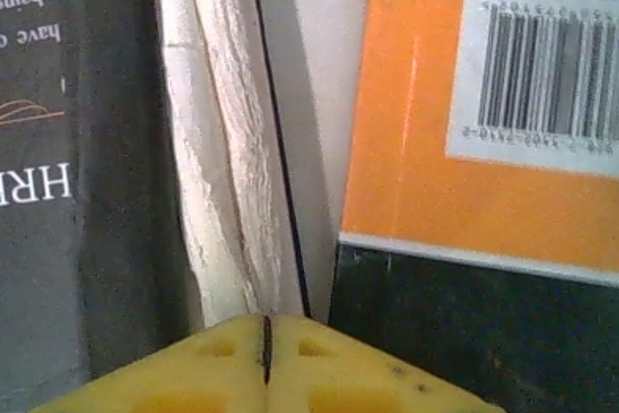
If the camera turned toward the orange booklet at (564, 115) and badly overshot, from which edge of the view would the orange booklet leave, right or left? Left.
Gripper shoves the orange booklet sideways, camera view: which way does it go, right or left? Right.
